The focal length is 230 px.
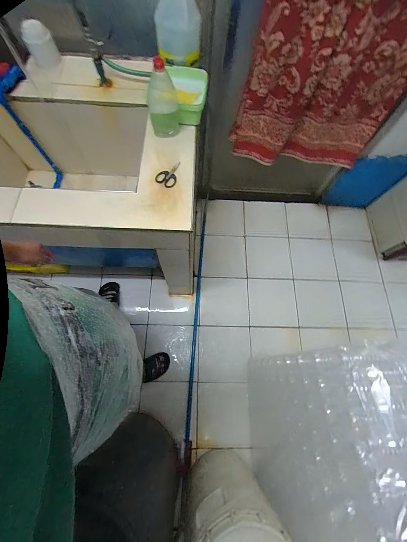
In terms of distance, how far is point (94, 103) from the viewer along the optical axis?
890 millimetres

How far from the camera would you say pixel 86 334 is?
340 millimetres

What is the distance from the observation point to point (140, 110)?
0.890 metres

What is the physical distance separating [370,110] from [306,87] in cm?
39.0

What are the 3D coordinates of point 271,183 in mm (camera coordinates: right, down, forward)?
(477, -616, 1640)

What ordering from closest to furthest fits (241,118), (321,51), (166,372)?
(321,51), (241,118), (166,372)

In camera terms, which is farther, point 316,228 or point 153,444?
point 316,228

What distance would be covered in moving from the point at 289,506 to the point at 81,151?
5.576ft

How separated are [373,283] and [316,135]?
1.051m

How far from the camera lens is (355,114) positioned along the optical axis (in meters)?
1.158

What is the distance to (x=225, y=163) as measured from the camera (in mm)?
1474

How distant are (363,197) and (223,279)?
1.153 m

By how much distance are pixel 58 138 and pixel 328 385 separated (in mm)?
1398

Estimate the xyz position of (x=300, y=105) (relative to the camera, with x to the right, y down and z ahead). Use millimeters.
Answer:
(452, -773, 1086)

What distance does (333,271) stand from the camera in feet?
5.183

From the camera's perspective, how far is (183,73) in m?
0.886

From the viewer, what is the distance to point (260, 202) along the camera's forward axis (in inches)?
69.90

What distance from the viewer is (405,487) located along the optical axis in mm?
400

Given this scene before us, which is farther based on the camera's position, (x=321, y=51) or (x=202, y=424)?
(x=202, y=424)

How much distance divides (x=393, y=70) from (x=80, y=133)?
1370 millimetres

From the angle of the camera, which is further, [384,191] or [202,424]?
[384,191]

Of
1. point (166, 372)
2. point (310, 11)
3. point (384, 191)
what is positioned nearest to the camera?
point (310, 11)

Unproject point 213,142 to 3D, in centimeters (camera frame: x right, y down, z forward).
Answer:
(5.5, -72.7, 131.6)
